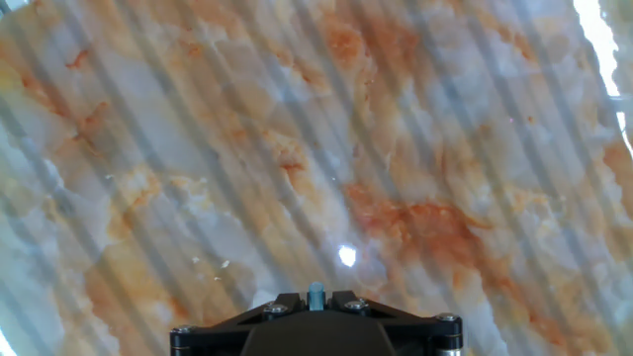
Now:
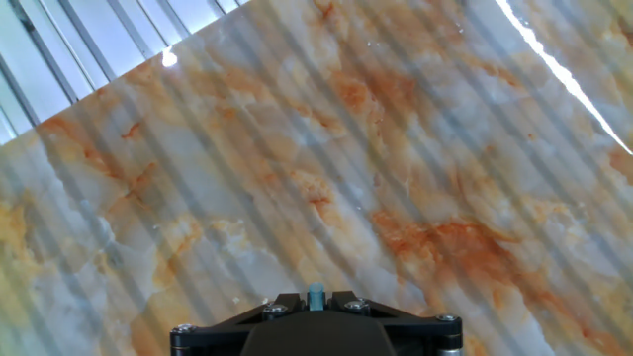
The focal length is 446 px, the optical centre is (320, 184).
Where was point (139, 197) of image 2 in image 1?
[90, 141]
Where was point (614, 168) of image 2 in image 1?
[606, 164]
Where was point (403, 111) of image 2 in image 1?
[398, 73]
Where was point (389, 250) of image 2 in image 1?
[358, 225]
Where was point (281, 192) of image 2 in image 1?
[250, 152]
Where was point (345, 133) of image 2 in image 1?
[329, 92]
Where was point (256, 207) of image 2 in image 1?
[222, 166]
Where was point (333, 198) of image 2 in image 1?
[307, 165]
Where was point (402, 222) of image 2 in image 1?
[376, 197]
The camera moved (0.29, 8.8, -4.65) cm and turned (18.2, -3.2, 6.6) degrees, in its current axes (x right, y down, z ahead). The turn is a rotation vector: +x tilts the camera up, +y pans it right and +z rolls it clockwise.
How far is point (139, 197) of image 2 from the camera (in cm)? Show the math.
In image 1: (90, 141)
Lens distortion: small
Without the rotation = (90, 141) rotated by (-18.2, 3.2, -6.6) degrees = (119, 309)
Parallax in y = 309 − 197 = 112 px
Pixels from centre = 309 − 184 = 125 px
Depth = (focal length × move down − pixels from centre × move ahead) / parallax = (446 × 8.8 − 125 × (-4.65)) / 112 = (3924.8 − (-581.25)) / 112 = 4506.05 / 112 = 40.2 cm
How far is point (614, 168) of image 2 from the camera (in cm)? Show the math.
In image 1: (606, 164)
Lens distortion: small
Without the rotation = (606, 164) rotated by (-18.2, 3.2, -6.6) degrees = (654, 273)
Parallax in y = 273 − 168 = 105 px
Pixels from centre = 273 − 184 = 89 px
Depth = (focal length × move down − pixels from centre × move ahead) / parallax = (446 × 8.8 − 89 × (-4.65)) / 105 = (3924.8 − (-413.85)) / 105 = 4338.65 / 105 = 41.3 cm
